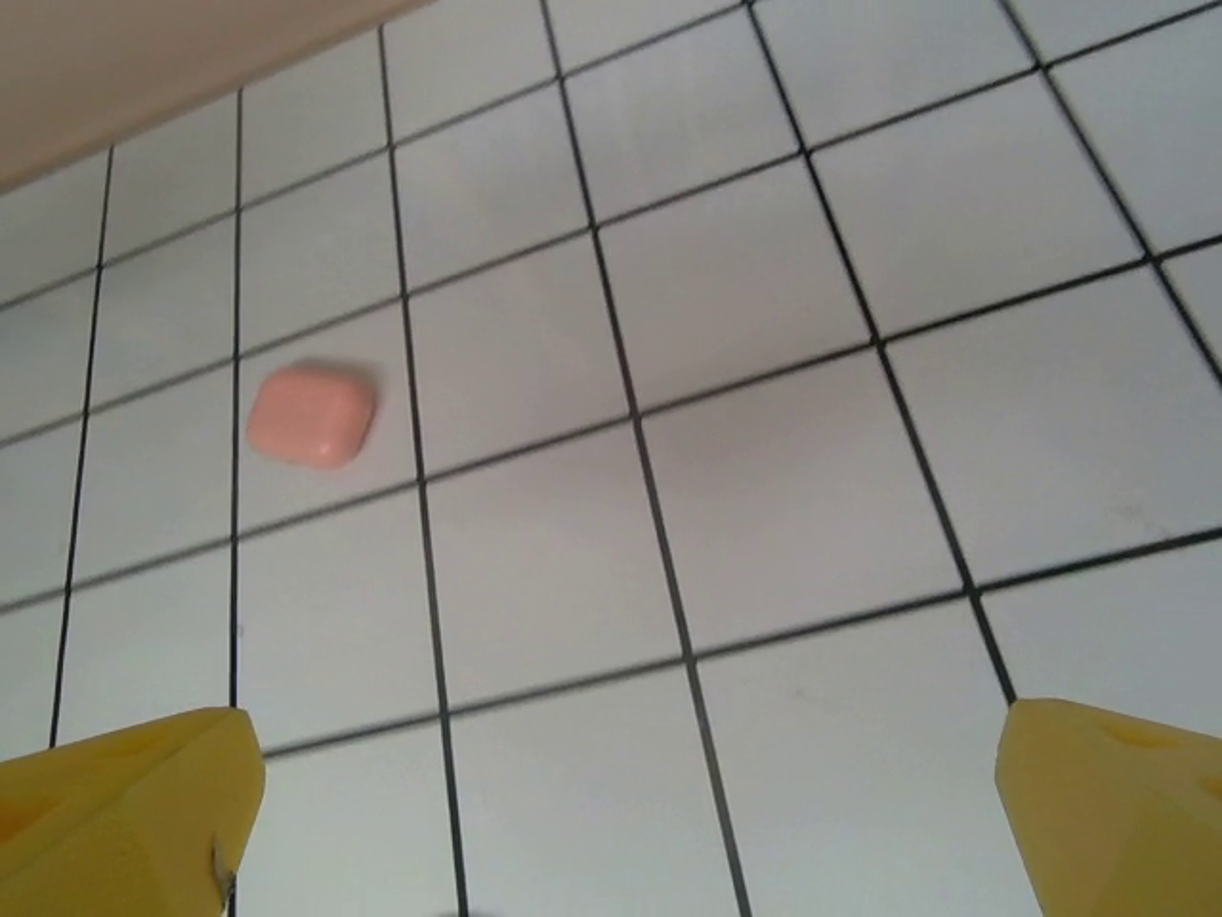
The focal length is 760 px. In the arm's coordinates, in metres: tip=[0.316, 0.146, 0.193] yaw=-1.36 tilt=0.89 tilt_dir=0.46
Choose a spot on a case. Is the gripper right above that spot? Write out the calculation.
Case: at (310, 415)
Where the gripper would land: (787, 763)
Offset right in the picture ≈ -0.193 m
Offset up in the picture ≈ 0.149 m
Picture right, in the arm's axes = (cos(yaw), sin(yaw)) = (cos(-1.36), sin(-1.36)) = (0.209, -0.978)
Picture up, in the arm's axes = (-sin(yaw), cos(yaw)) = (0.978, 0.209)
Move = offset right · picture right + offset up · picture up = -0.193 · (0.209, -0.978) + 0.149 · (0.978, 0.209) = (0.105, 0.220) m
Target = tip + move = (0.316, 0.146) + (0.105, 0.220) = (0.421, 0.366) m
Length of the move = √(0.105² + 0.220²) = 0.244 m
Lined up (within 0.02 m)? 0.244 ≥ 0.02, so no
